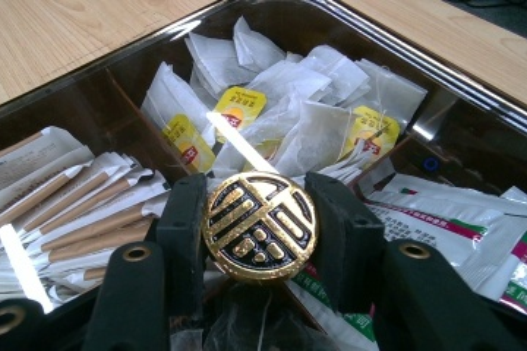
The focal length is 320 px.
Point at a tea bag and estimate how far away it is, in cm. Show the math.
Location: (311, 146)
Opposite edges: (297, 174), (332, 107)
Apparent size = sqrt((332 - 297)**2 + (174 - 107)**2) = 76 px
Actual size ~ 3.6 cm
Depth = focal length * actual size / apparent size = 320 * 3.6 / 76 = 15.2 cm
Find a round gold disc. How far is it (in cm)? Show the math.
Location: (259, 221)
Opposite edges: (259, 173), (259, 281)
Apparent size = 281 - 173 = 108 px
Actual size ~ 3.1 cm
Depth = focal length * actual size / apparent size = 320 * 3.1 / 108 = 9.2 cm
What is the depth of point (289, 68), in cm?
17.2
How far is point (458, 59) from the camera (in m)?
0.240
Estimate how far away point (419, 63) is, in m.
0.153
